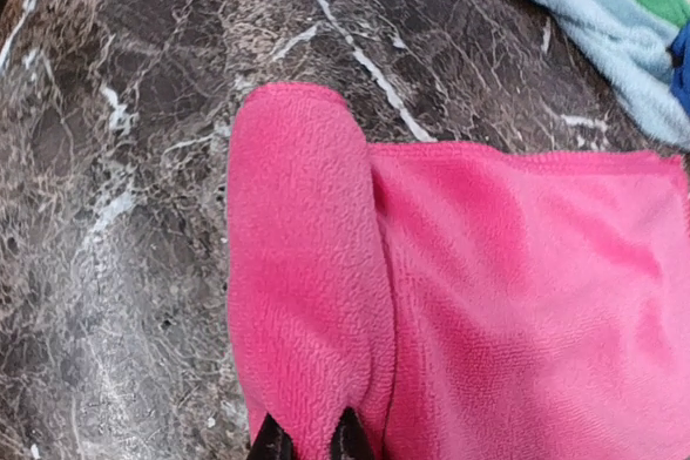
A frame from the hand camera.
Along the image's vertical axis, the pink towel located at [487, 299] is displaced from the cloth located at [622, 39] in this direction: down.
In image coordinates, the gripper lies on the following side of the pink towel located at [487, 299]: left.
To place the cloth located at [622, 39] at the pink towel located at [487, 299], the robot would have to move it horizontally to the left in the image.
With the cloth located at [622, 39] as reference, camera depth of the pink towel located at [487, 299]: closer.
